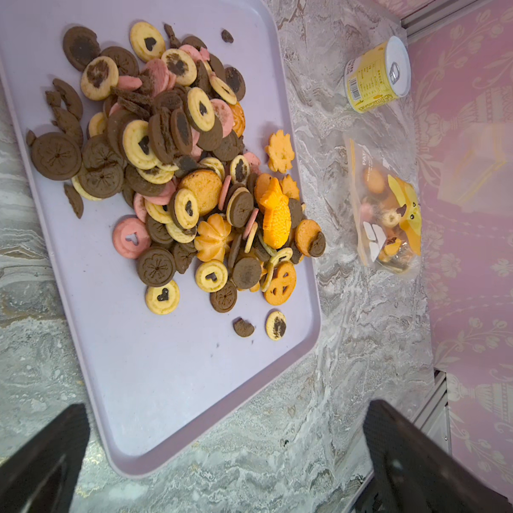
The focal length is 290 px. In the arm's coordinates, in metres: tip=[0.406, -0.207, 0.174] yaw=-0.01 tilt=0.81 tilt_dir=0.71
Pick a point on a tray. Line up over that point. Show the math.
Tray: pixel (170, 371)
Where the gripper would land: (102, 329)
Gap right in the image ~ 0.055 m
Gap up in the image ~ -0.042 m
Image right, in the arm's axes = (cos(yaw), sin(yaw)) = (cos(-0.01), sin(-0.01)) = (1.000, -0.010)
Image up, in the arm's axes = (-sin(yaw), cos(yaw)) = (0.010, 1.000)
Move = gap right * image right + gap up * image up = 0.055 * (1.000, -0.010) + (-0.042) * (0.010, 1.000) = (0.055, -0.043) m
Target = tip + move = (0.406, -0.207) + (0.055, -0.043) = (0.461, -0.250) m
Length of the move = sqrt(0.055**2 + (-0.043)**2) = 0.070 m
Lined up already (within 0.02 m)? 0.070 >= 0.02, so no
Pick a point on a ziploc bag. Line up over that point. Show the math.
Ziploc bag: pixel (384, 196)
Where the gripper would land: (102, 329)
Gap right in the image ~ 0.403 m
Gap up in the image ~ 0.138 m
Image right, in the arm's axes = (cos(yaw), sin(yaw)) = (cos(-0.01), sin(-0.01)) = (1.000, -0.010)
Image up, in the arm's axes = (-sin(yaw), cos(yaw)) = (0.010, 1.000)
Move = gap right * image right + gap up * image up = 0.403 * (1.000, -0.010) + 0.138 * (0.010, 1.000) = (0.404, 0.134) m
Target = tip + move = (0.406, -0.207) + (0.404, 0.134) = (0.810, -0.073) m
Length of the move = sqrt(0.404**2 + 0.134**2) = 0.426 m
Lined up already (within 0.02 m)? 0.426 >= 0.02, so no
